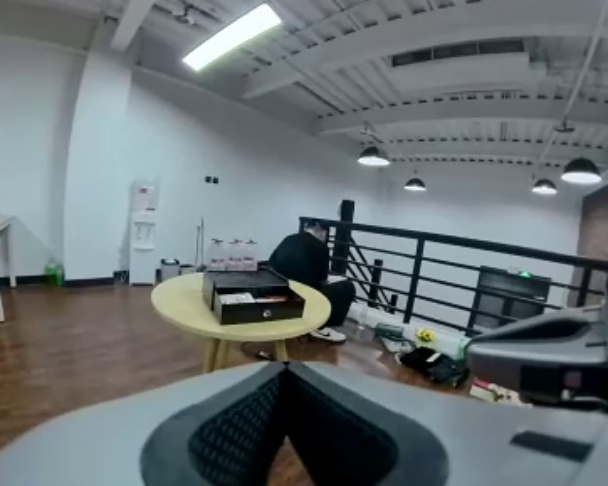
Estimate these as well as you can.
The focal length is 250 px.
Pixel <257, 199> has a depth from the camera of 4.04m.
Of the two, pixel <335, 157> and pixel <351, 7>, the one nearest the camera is pixel <351, 7>.
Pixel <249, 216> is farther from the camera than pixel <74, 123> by 2.14m.
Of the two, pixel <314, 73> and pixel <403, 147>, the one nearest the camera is pixel <314, 73>.
